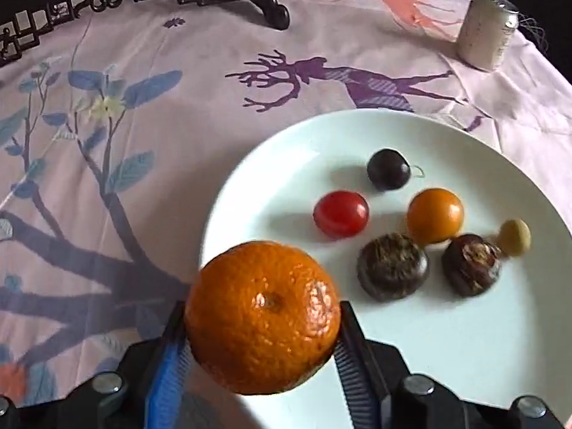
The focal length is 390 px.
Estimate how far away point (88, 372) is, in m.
0.185
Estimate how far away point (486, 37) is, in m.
0.371
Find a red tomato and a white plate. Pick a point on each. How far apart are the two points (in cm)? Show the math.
Red tomato: at (340, 212), depth ≈ 22.3 cm
White plate: at (503, 344), depth ≈ 19.8 cm
Difference across the image ≈ 13.2 cm
Depth difference = 22.3 - 19.8 = 2.5 cm
Straight-line distance = sqrt(difference across the image^2 + depth difference^2) = sqrt(13.2^2 + 2.5^2) = 13.4 cm
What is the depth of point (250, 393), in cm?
10.0
